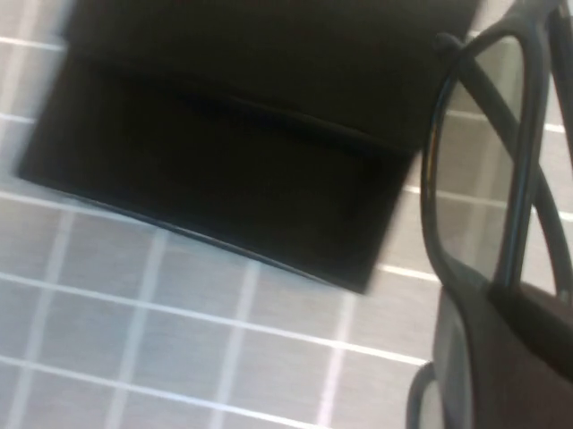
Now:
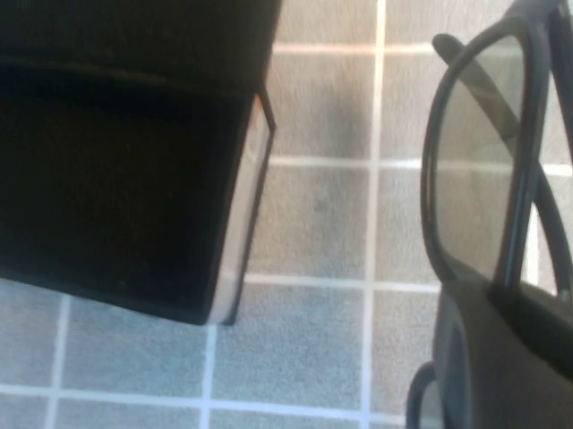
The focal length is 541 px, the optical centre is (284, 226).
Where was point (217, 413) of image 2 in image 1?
[347, 352]
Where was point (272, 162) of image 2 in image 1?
[404, 188]
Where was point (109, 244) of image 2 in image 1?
[310, 236]
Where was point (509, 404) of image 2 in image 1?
on the gripper
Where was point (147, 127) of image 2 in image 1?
[342, 163]
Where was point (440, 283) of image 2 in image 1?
hidden
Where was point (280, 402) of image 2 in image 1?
[392, 352]
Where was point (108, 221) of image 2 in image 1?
[311, 221]
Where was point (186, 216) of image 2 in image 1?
[362, 225]
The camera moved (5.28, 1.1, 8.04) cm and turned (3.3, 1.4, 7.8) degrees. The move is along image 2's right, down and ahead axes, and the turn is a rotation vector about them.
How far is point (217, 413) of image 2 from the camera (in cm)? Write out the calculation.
Match in image 1: (347, 352)
Lens distortion: small
With the camera's turn undone = (347, 352) rotated by (-3.3, -1.4, -7.8) degrees = (353, 376)
Shift in x = 353 − 217 = 136 px
Pixels from centre = 353 − 284 = 69 px
Depth = (focal length × move right − pixels from centre × move ahead) ÷ shift = (541 × 5.28 − 69 × 8.04) ÷ 136 = (2856.48 − 554.76) ÷ 136 = 2301.72 ÷ 136 = 16.9 cm
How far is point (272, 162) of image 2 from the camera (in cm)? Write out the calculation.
Match in image 1: (404, 188)
Lens distortion: small
With the camera's turn undone = (404, 188) rotated by (-3.3, -1.4, -7.8) degrees = (386, 204)
Shift in x = 386 − 272 = 114 px
Pixels from centre = 386 − 284 = 102 px
Depth = (focal length × move right − pixels from centre × move ahead) ÷ shift = (541 × 5.28 − 102 × 8.04) ÷ 114 = (2856.48 − 820.08) ÷ 114 = 2036.4 ÷ 114 = 17.9 cm
